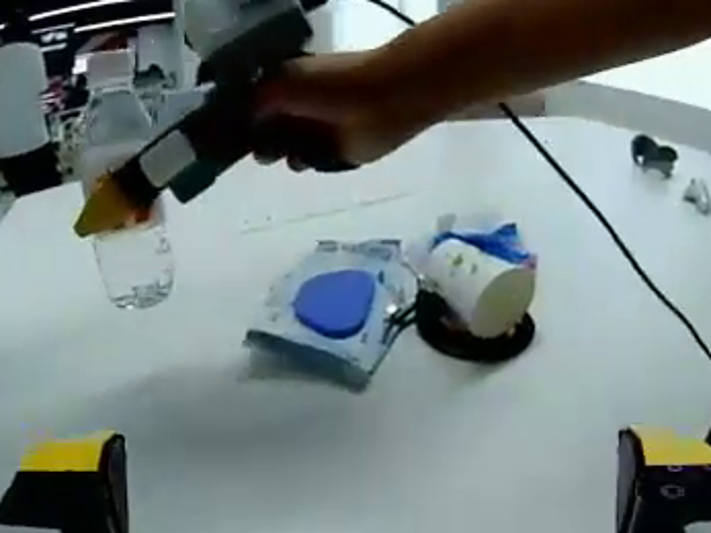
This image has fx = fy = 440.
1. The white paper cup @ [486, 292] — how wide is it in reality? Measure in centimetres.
5.9 cm
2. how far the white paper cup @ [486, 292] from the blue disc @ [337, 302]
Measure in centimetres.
14.8 cm
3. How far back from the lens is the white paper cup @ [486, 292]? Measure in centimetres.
32.9 cm
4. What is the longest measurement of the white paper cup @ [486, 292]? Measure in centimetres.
9.5 cm
